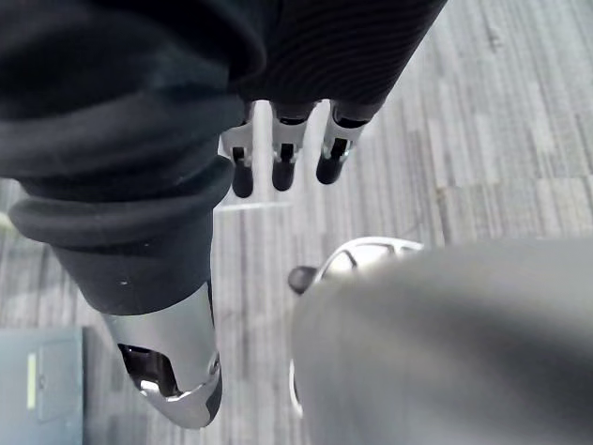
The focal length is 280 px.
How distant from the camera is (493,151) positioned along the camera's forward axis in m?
0.64

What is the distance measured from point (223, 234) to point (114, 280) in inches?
24.06

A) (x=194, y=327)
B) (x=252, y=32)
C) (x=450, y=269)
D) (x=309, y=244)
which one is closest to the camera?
(x=252, y=32)

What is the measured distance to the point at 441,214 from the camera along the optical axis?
61.8 cm

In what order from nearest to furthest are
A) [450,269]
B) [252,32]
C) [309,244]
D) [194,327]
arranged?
1. [252,32]
2. [194,327]
3. [450,269]
4. [309,244]

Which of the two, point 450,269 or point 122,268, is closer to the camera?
point 122,268

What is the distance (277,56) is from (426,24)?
3.9cm

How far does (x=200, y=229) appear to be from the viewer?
0.07m

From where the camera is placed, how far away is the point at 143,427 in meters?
0.56

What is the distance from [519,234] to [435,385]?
61.2 centimetres

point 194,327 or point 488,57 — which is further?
point 488,57

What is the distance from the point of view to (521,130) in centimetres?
65.1

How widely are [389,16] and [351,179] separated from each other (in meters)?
0.61

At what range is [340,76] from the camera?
8.1cm

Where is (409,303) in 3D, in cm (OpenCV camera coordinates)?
(4.2, 3.0, 10.4)

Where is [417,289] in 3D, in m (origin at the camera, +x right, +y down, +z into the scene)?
(0.045, 0.025, 0.106)

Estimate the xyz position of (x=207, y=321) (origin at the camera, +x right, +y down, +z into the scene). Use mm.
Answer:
(-26, 29, 82)

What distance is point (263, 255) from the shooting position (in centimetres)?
63.2

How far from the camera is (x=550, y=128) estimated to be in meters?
0.64

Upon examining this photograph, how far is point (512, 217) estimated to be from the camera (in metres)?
0.60

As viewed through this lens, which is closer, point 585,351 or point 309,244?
point 585,351

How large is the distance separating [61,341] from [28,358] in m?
0.07

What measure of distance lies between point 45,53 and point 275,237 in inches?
23.96
